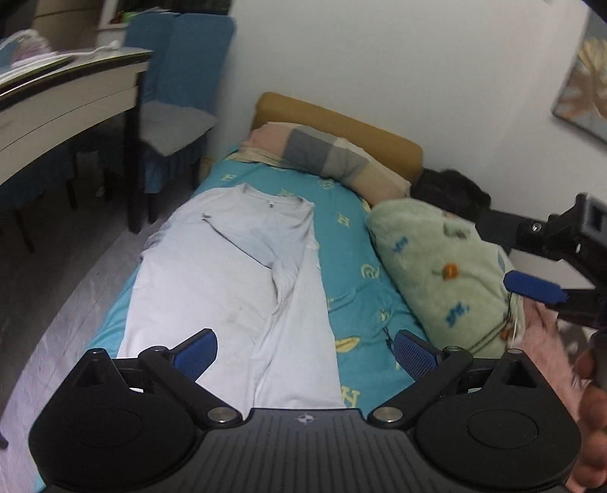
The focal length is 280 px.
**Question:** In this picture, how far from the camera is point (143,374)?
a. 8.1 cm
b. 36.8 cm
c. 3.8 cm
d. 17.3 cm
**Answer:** a

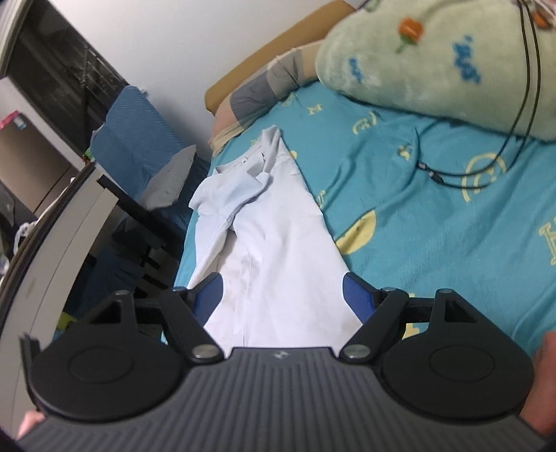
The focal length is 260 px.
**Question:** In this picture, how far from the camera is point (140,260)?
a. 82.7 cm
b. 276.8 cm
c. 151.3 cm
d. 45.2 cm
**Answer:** c

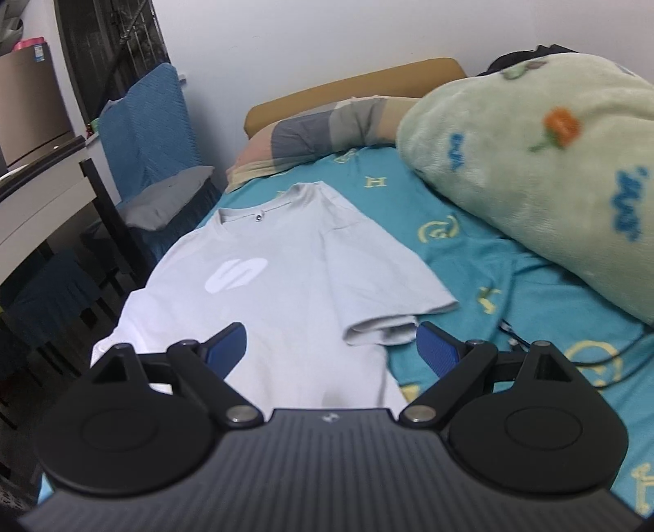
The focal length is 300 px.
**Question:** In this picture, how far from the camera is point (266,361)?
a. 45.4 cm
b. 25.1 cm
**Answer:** b

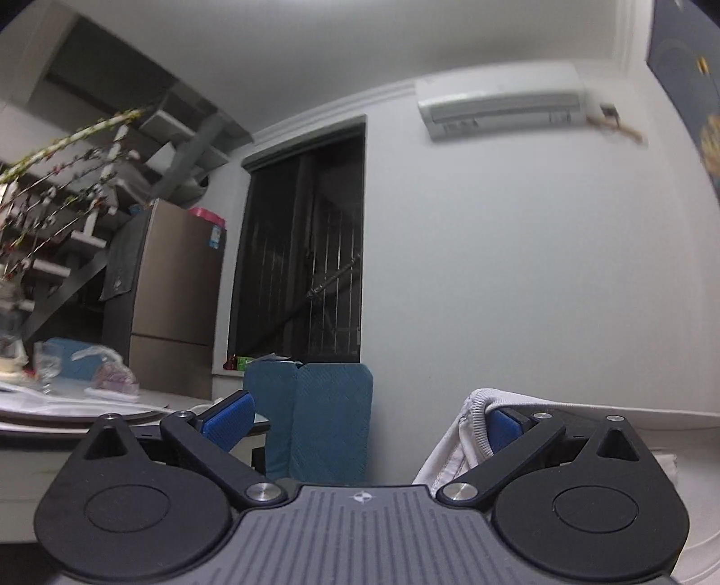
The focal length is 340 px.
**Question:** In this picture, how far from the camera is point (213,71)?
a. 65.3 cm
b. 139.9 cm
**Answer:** b

